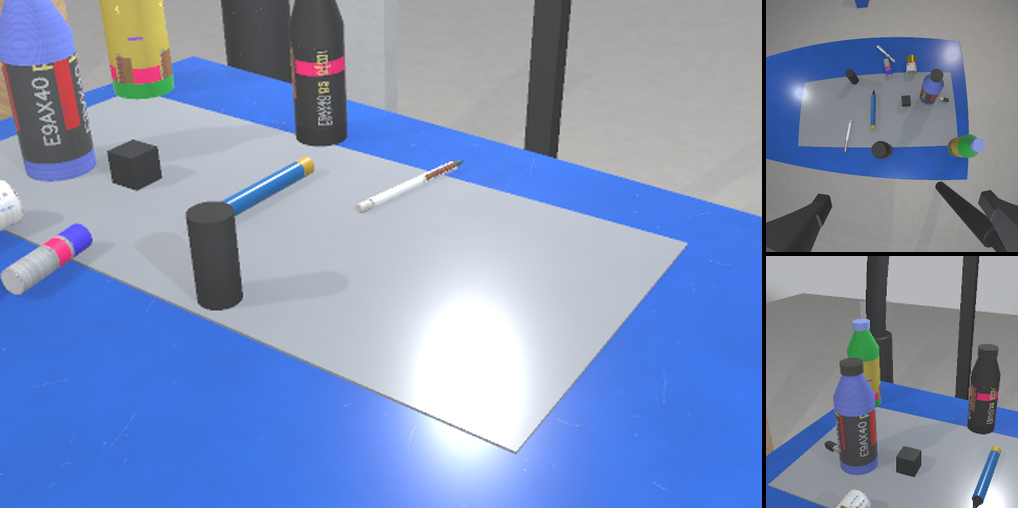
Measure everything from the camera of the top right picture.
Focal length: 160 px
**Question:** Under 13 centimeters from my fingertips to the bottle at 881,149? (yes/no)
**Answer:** No.

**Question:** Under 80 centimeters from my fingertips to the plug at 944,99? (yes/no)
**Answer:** Yes.

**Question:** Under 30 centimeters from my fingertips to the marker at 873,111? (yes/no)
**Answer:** No.

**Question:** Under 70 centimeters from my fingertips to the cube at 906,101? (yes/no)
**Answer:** Yes.

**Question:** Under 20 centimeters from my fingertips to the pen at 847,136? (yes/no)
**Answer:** No.

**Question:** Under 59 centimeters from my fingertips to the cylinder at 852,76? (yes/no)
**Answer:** Yes.

